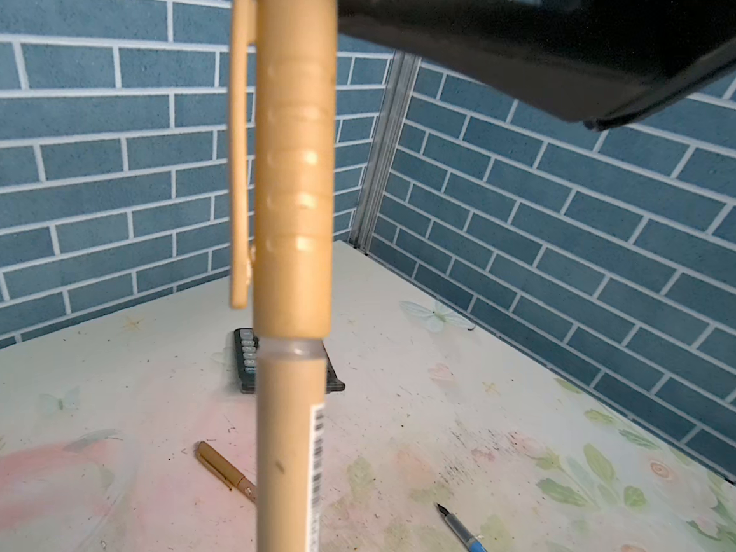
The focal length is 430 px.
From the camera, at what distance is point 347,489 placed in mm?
415

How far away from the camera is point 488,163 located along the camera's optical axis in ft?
2.477

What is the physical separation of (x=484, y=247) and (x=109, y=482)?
65.3 centimetres

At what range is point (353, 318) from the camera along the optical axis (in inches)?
26.09

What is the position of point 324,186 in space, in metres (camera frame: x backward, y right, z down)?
(-0.063, -0.007, -0.011)

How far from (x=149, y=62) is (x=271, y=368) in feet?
1.671

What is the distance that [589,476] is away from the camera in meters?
0.531

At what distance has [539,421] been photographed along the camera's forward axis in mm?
583

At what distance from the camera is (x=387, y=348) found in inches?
24.62

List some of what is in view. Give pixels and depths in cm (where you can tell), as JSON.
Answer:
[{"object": "tan pen", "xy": [287, 486], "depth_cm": 5.9}, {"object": "nearly seated tan cap", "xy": [293, 156]}]

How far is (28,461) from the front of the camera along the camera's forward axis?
33.3cm

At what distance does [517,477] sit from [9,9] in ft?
2.138

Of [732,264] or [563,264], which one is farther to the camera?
[563,264]

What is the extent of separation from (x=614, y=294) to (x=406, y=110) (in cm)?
42.7

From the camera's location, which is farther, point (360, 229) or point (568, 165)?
point (360, 229)

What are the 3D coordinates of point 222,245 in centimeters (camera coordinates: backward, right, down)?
(-64.6, -22.8, -4.3)

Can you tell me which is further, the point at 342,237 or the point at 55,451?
the point at 342,237

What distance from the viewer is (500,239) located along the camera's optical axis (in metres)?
0.770
